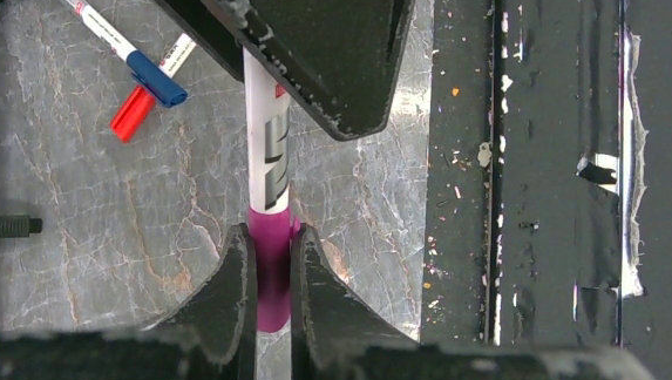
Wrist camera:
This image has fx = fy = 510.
**Question:** From the camera, how far is the spot at pixel x=575, y=85?
1) 75.9 centimetres 2) 46.3 centimetres 3) 28.2 centimetres
**Answer:** 3) 28.2 centimetres

**Question:** What is the depth value of the spot at pixel x=285, y=96?
1) 24.4 centimetres 2) 11.3 centimetres 3) 52.3 centimetres 4) 112.4 centimetres
**Answer:** 2) 11.3 centimetres

**Question:** What's the distance to the spot at pixel x=402, y=263 from the camera position?
1) 28.4 centimetres 2) 117.0 centimetres 3) 57.7 centimetres 4) 237.4 centimetres
**Answer:** 1) 28.4 centimetres

